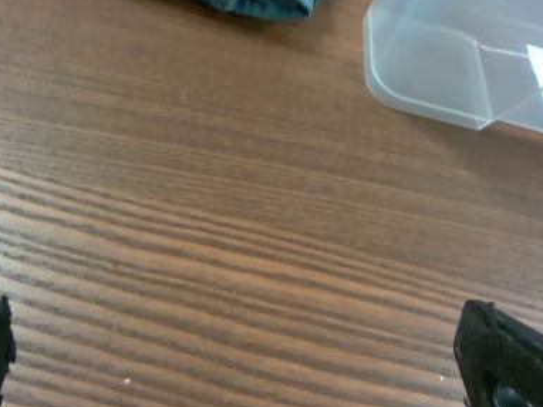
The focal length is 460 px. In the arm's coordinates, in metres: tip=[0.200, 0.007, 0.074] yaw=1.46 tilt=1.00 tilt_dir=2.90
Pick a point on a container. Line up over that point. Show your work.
Container: pixel (528, 23)
Spot straight below the gripper: (182, 371)
Gap right in the picture: about 0.132 m
Gap up in the picture: about 0.134 m
Picture right, in the arm's axes = (cos(yaw), sin(yaw)) = (cos(1.46), sin(1.46)) = (0.111, 0.994)
Picture up, in the arm's axes = (-sin(yaw), cos(yaw)) = (-0.994, 0.111)
Move = gap right * picture right + gap up * picture up = 0.132 * (0.111, 0.994) + 0.134 * (-0.994, 0.111) = (-0.119, 0.146) m
Goal = tip + move = (0.200, 0.007) + (-0.119, 0.146) = (0.081, 0.153) m
Length of the move = sqrt((-0.119)^2 + 0.146^2) = 0.188 m
Lined up already (within 0.02 m)? 0.188 >= 0.02, so no
